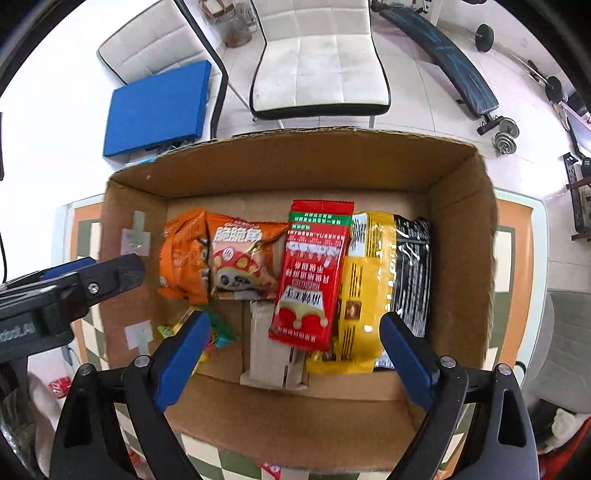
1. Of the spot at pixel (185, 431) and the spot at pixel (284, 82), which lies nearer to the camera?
the spot at pixel (185, 431)
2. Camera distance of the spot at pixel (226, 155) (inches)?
~6.9 inches
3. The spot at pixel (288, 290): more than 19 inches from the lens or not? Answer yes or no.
no
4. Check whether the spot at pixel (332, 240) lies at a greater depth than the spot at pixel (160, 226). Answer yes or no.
no
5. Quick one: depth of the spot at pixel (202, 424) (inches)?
~6.9 inches
